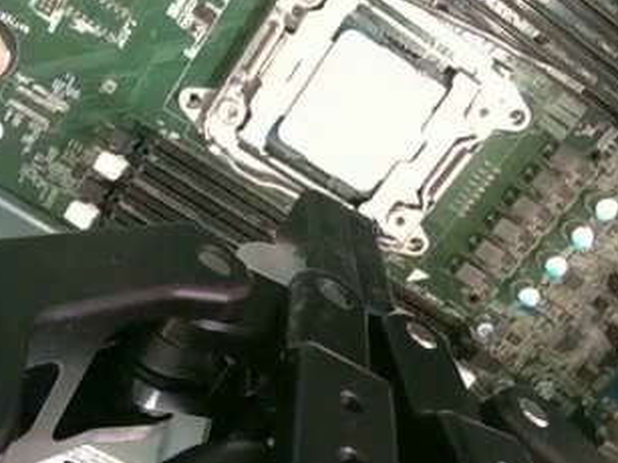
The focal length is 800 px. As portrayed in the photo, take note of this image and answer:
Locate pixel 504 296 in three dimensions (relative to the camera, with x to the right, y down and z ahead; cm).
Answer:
(7.4, 2.5, 30.5)

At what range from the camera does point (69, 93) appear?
269 millimetres

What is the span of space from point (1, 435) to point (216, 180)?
0.702ft

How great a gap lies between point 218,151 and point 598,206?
0.438ft

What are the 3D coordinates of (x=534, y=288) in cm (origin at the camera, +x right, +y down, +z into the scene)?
(8.4, 2.2, 30.0)

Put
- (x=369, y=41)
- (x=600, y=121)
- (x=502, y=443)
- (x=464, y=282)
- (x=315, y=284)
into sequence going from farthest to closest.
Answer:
(x=464, y=282) → (x=600, y=121) → (x=369, y=41) → (x=315, y=284) → (x=502, y=443)

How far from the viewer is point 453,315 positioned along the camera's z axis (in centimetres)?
30.7

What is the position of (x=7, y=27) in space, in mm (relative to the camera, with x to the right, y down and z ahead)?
(-99, -67, 260)

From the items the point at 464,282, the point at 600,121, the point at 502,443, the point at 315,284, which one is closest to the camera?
the point at 502,443

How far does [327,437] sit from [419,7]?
203 millimetres

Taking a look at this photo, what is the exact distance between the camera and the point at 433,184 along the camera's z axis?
0.28 metres

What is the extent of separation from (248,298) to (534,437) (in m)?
0.05

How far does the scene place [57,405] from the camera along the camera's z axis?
0.10 m

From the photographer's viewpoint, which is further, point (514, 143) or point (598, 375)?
point (598, 375)

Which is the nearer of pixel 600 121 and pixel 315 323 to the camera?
pixel 315 323

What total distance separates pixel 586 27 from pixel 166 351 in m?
0.21

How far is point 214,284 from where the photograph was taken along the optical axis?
0.11 metres

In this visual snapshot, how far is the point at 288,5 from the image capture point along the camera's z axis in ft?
0.84

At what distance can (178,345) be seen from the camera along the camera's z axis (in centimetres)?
11.0

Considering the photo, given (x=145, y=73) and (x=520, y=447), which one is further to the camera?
(x=145, y=73)

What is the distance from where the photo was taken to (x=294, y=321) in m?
0.11

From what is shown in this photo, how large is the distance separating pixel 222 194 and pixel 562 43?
12.4 cm

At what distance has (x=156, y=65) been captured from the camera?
0.27 metres
